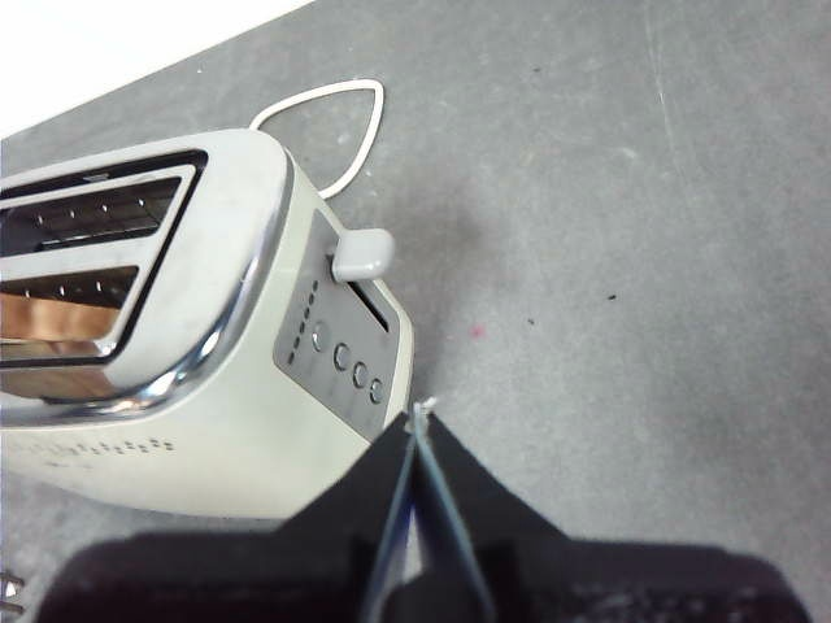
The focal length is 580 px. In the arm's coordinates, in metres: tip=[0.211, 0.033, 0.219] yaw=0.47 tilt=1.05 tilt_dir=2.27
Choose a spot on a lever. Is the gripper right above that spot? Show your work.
Lever: pixel (365, 253)
Where the gripper would land: (571, 598)
Error right in the picture ≈ -0.059 m
Error up in the picture ≈ 0.130 m
Picture right, in the arm's axes = (cos(yaw), sin(yaw)) = (cos(0.47), sin(0.47)) = (0.892, 0.453)
Picture up, in the arm's axes = (-sin(yaw), cos(yaw)) = (-0.453, 0.892)
Move = error right · picture right + error up · picture up = -0.059 · (0.892, 0.453) + 0.130 · (-0.453, 0.892) = (-0.112, 0.089) m
Target = tip + move = (0.211, 0.033) + (-0.112, 0.089) = (0.099, 0.122) m
Length of the move = √((-0.112)² + 0.089²) = 0.143 m
Lined up (within 0.02 m)? 0.143 ≥ 0.02, so no
